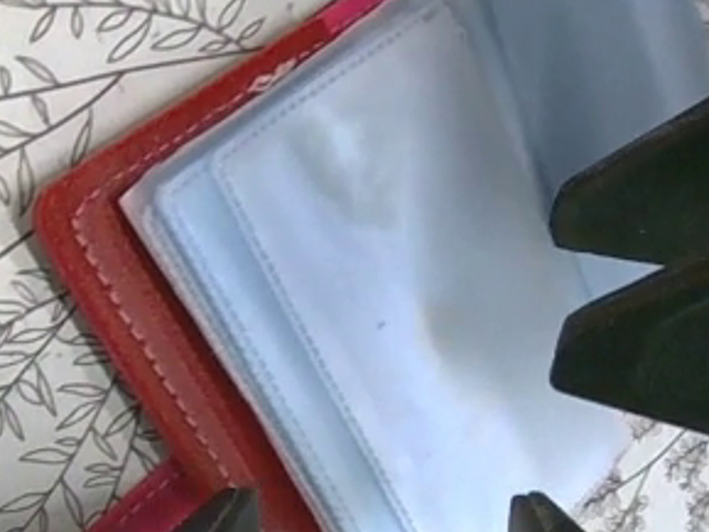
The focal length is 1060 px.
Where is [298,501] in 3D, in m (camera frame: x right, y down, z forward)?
(-0.008, 0.035, 0.156)

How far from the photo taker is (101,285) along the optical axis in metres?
0.139

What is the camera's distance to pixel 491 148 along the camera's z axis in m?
0.187

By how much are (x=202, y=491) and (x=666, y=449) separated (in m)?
0.130

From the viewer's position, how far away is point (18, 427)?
0.136m

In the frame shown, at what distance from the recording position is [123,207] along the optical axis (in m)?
0.139

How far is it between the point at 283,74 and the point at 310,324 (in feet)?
0.122

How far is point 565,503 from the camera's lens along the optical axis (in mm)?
199

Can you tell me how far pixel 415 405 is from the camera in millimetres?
167

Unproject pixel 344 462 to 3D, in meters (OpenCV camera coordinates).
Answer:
(-0.001, 0.029, 0.156)

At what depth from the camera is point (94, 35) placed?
0.147 m

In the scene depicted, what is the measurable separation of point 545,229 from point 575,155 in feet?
0.059

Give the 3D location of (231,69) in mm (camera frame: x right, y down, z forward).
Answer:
(-18, -28, 157)

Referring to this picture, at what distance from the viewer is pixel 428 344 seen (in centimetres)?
17.2

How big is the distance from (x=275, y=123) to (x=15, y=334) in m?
0.046

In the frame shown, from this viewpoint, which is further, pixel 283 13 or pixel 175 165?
pixel 283 13

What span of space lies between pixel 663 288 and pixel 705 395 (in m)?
0.018

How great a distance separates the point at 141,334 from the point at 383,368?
0.131 feet

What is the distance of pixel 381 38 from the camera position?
0.168 m
